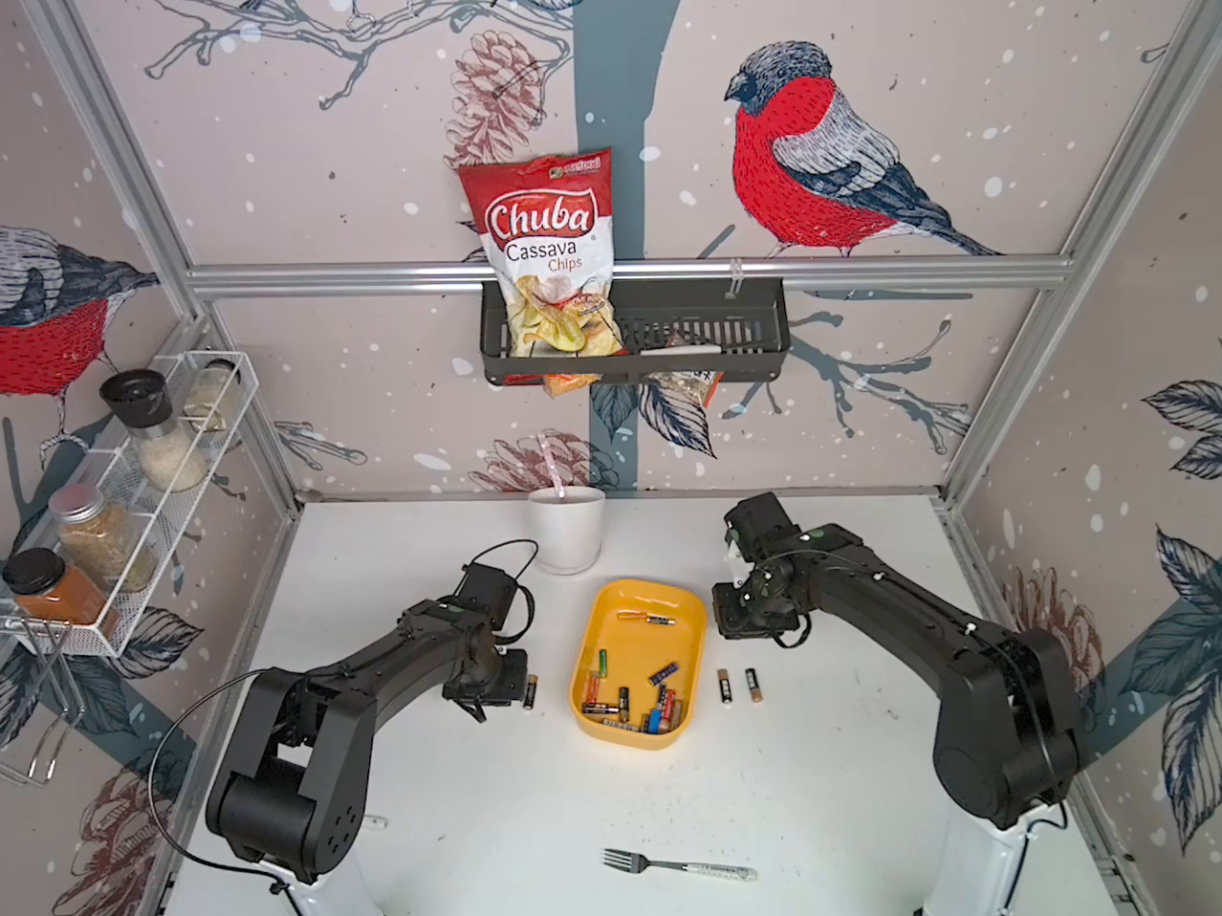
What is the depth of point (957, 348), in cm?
109.6
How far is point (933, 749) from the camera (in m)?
0.56
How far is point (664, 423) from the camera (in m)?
1.20
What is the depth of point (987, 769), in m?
0.51
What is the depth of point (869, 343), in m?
1.10
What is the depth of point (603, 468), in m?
1.25
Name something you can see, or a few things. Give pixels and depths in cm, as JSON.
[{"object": "red cassava chips bag", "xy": [553, 272], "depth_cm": 86.0}, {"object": "white cup", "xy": [564, 525], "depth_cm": 104.1}, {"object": "pink straw", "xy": [546, 449], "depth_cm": 109.4}]
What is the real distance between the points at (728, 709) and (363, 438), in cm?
75.6
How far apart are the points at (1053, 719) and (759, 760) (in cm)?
45.0
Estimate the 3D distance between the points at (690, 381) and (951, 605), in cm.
45.5
